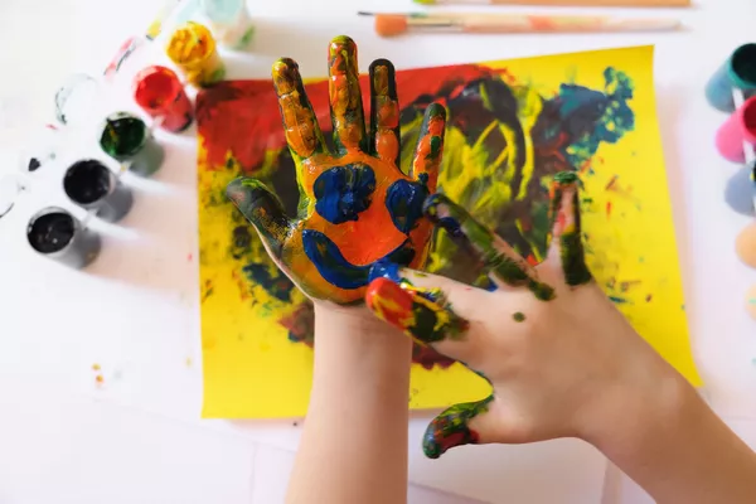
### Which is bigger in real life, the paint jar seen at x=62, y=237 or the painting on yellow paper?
Larger one: the painting on yellow paper.

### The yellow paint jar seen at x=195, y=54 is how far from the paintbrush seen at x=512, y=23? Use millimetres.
My estimate is 177 mm.

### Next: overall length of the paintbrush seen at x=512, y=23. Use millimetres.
I make the paintbrush seen at x=512, y=23 about 180 mm.

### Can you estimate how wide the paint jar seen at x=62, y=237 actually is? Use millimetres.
Something like 25 mm.

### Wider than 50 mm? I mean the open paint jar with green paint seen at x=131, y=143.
No.

